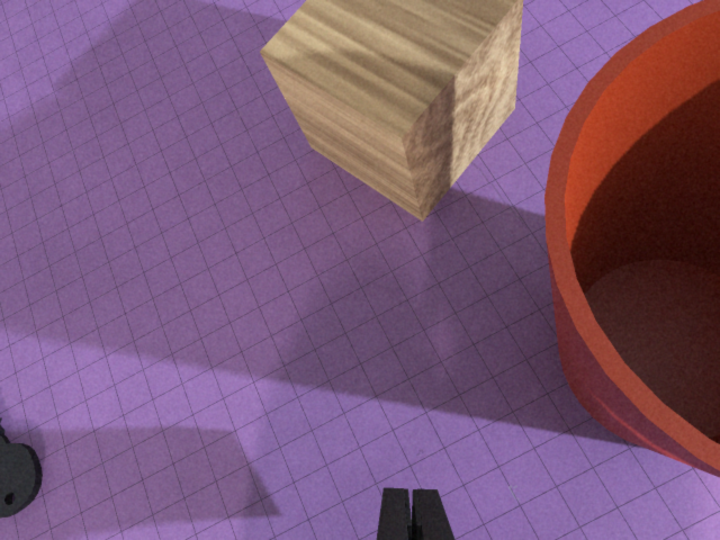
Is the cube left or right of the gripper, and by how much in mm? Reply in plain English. Looks like 2 mm left.
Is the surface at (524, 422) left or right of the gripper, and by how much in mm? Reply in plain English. Looks like 36 mm right.
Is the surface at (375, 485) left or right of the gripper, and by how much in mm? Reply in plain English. Looks like 8 mm left.
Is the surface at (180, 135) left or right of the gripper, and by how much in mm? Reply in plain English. Looks like 87 mm left.
